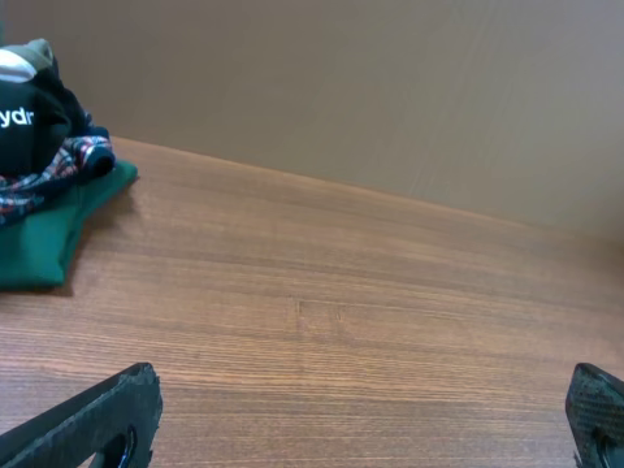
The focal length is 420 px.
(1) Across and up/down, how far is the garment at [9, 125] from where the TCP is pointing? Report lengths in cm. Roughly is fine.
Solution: Left: 25cm; up: 1cm.
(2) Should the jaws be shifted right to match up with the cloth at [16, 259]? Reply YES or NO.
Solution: NO.
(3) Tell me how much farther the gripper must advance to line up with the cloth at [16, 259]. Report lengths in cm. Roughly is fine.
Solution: Around 18cm.
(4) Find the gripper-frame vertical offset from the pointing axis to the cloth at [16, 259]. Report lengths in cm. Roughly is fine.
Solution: Down: 7cm.
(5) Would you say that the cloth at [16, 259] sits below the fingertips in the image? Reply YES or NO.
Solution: NO.
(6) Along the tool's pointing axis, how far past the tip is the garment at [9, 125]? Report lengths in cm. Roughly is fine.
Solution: Around 22cm.
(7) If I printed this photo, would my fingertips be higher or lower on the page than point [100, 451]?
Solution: Higher.
